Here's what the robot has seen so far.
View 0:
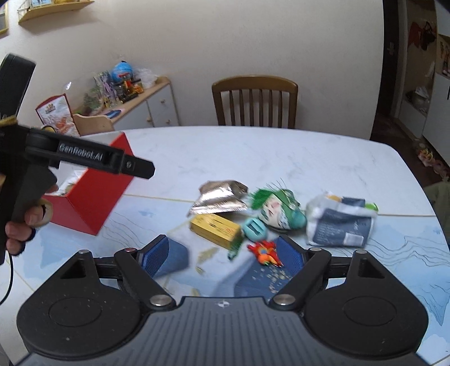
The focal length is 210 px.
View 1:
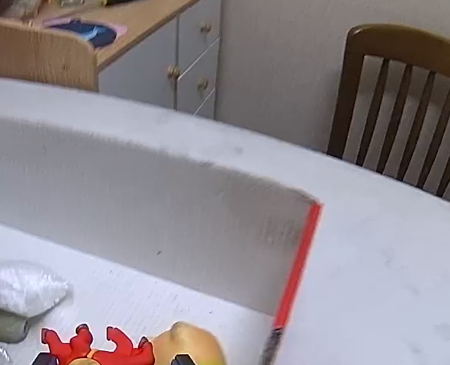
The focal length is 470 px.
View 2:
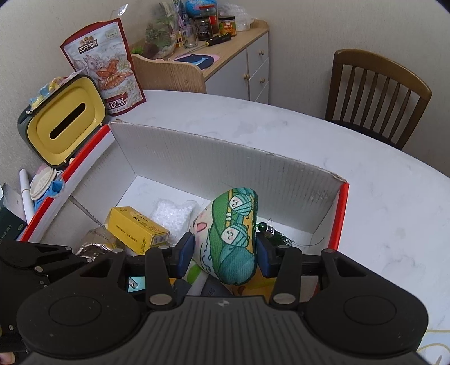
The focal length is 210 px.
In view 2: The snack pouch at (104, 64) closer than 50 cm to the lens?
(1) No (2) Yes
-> (2)
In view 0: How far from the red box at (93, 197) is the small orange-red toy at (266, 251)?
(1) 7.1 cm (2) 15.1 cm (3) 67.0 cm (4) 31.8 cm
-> (4)
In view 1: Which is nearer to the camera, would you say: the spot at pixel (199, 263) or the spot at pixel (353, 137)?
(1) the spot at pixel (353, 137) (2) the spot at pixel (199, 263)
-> (2)
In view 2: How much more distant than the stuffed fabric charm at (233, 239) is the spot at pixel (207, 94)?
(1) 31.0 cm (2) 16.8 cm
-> (1)
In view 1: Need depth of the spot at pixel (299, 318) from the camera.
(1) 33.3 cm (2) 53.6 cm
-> (1)
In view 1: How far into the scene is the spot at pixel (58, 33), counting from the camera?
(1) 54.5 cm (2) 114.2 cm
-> (1)
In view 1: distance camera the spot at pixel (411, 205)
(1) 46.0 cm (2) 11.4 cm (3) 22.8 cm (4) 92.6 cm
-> (1)
